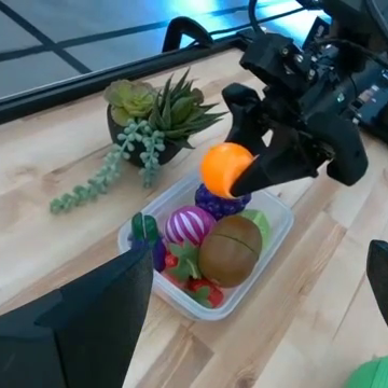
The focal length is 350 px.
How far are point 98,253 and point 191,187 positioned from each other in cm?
11.6

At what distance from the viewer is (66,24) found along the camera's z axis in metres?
2.358

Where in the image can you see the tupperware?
(274,228)

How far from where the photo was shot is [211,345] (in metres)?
0.318

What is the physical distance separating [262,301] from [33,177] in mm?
282

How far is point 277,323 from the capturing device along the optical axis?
34.8 cm

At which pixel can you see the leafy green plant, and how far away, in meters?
[153,119], 0.396 meters

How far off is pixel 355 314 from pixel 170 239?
0.225 m

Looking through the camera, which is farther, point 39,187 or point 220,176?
point 39,187

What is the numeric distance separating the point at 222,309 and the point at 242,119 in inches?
7.33

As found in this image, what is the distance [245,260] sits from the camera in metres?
0.291

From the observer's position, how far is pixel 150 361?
0.976 ft

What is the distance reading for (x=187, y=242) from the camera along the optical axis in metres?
0.320

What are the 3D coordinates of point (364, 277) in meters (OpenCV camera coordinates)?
(0.211, 0.104, 0.415)

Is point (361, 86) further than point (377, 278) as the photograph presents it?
Yes

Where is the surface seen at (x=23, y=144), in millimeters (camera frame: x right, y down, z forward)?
(-199, -59, 429)

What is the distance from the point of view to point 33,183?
1.291 feet

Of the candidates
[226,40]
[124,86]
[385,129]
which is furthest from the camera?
[226,40]

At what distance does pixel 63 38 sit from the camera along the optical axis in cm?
223.7
